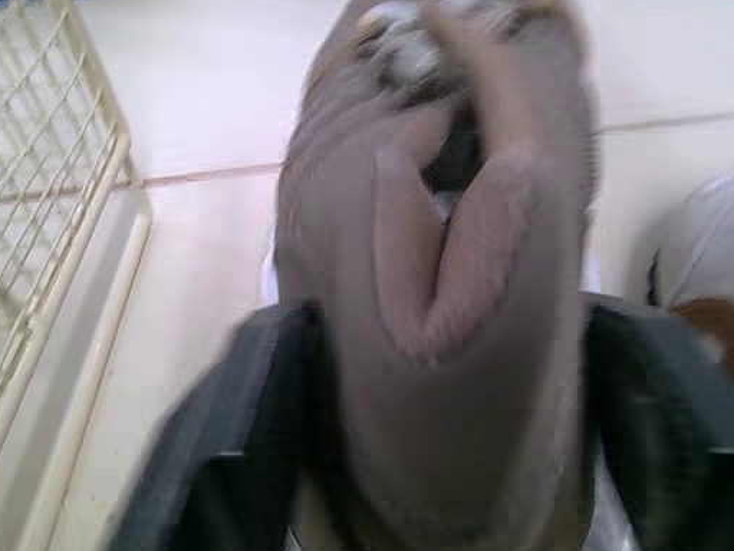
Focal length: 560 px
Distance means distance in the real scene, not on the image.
| distance between the spot at [308, 538] and the spot at [338, 548] | 5 mm |
| distance camera to the spot at [26, 314] | 172 mm |
| the spot at [298, 314] distance from lens | 83 mm |
| estimated 3D distance, the spot at [400, 236] to the spot at [298, 314] | 22 mm |
| the spot at [338, 548] depth (from camera) | 78 mm |
| estimated 3D distance, the spot at [660, 401] to the spot at [26, 314] | 175 mm |
| the spot at [400, 236] depth | 70 mm |
